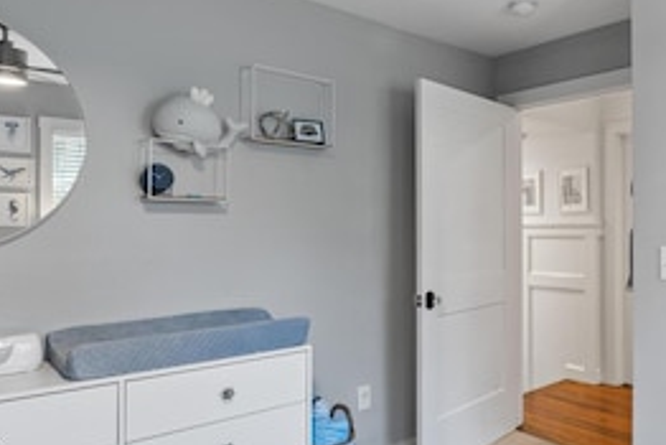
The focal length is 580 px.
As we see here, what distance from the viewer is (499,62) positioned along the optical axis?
354 cm

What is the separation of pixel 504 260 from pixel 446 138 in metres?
0.87

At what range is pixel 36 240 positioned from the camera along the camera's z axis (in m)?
2.33

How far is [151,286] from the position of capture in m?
2.53

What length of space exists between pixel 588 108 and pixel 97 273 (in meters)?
3.43

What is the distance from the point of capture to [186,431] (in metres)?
2.13

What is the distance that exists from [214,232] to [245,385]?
28.5 inches

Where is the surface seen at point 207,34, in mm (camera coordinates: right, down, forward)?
(-471, -796, 2657)

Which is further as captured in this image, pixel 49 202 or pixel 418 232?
pixel 418 232

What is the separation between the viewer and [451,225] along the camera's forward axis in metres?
2.93

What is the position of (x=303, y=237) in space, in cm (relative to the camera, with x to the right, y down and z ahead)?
(-9, 7, 288)

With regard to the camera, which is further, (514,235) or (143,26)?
(514,235)

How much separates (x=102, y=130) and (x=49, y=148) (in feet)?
0.62

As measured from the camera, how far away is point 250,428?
2242 millimetres

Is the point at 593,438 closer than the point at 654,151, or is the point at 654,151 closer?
the point at 654,151

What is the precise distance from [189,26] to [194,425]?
5.17 ft

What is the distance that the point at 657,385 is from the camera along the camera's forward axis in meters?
1.90

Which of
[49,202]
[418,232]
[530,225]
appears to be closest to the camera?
[49,202]

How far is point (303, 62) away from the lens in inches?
113

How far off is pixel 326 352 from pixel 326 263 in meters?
0.44

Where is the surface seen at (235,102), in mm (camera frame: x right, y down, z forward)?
(-369, -524, 2721)

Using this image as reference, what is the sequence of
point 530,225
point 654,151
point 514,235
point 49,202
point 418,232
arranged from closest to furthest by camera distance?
point 654,151 < point 49,202 < point 418,232 < point 514,235 < point 530,225

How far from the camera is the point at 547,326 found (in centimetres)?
447
